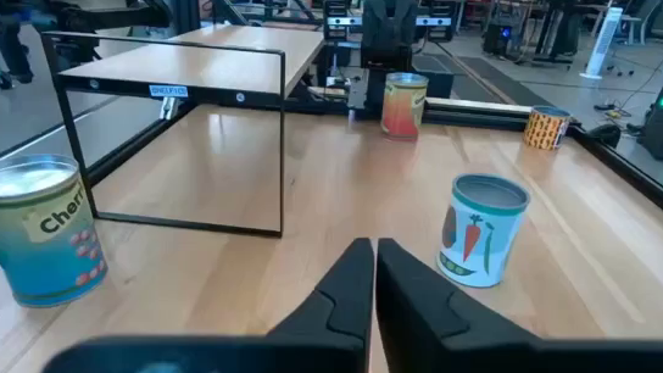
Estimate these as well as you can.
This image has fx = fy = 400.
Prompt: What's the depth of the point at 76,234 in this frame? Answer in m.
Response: About 0.298 m.

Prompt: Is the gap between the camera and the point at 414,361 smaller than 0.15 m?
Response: Yes.

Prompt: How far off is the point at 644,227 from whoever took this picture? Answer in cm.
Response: About 46.4 cm.

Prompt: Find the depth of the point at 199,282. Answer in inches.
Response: About 13.3 in.

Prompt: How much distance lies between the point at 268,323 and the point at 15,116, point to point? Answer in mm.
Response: About 3383 mm.

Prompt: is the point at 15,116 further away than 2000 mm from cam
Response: Yes.

